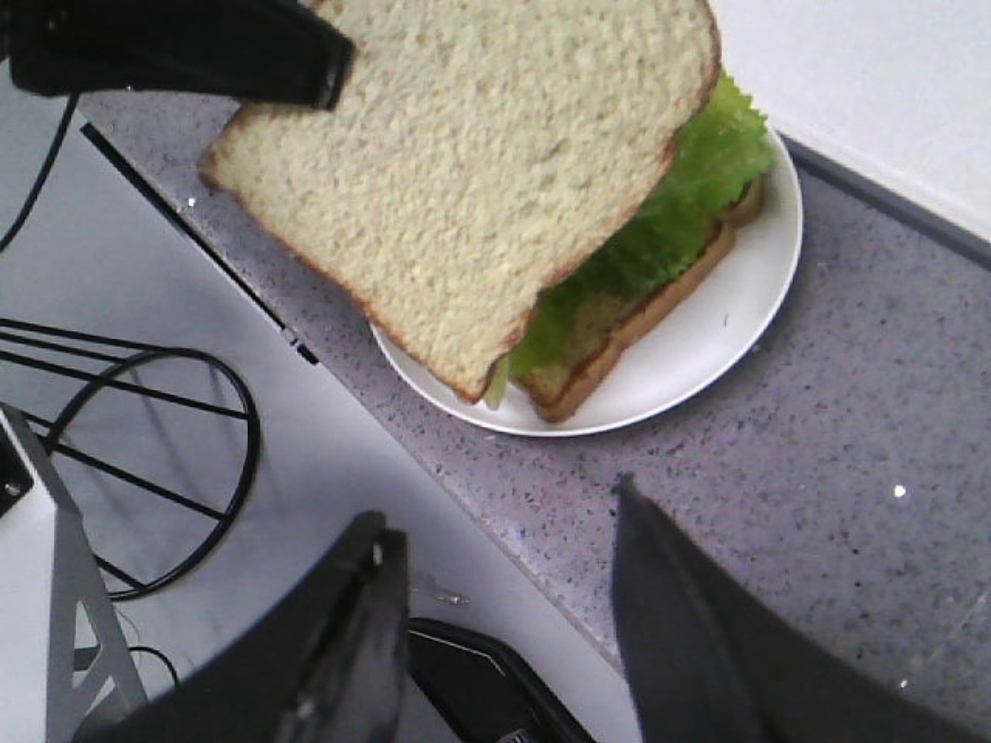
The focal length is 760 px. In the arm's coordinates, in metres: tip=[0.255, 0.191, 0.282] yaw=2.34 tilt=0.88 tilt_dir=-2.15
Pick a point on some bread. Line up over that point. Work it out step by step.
Bread: pixel (497, 135)
Where the gripper would land: (639, 674)
Error right in the picture ≈ -0.011 m
Error up in the picture ≈ 0.129 m
Picture right, in the arm's axes = (cos(yaw), sin(yaw)) = (cos(2.34), sin(2.34)) = (-0.696, 0.718)
Picture up, in the arm's axes = (-sin(yaw), cos(yaw)) = (-0.718, -0.696)
Move = error right * picture right + error up * picture up = -0.011 * (-0.696, 0.718) + 0.129 * (-0.718, -0.696) = (-0.085, -0.098) m
Goal = tip + move = (0.255, 0.191) + (-0.085, -0.098) = (0.170, 0.093) m
Length of the move = sqrt((-0.085)^2 + (-0.098)^2) = 0.130 m
Lined up before the move (within 0.02 m)? 0.130 >= 0.02, so no
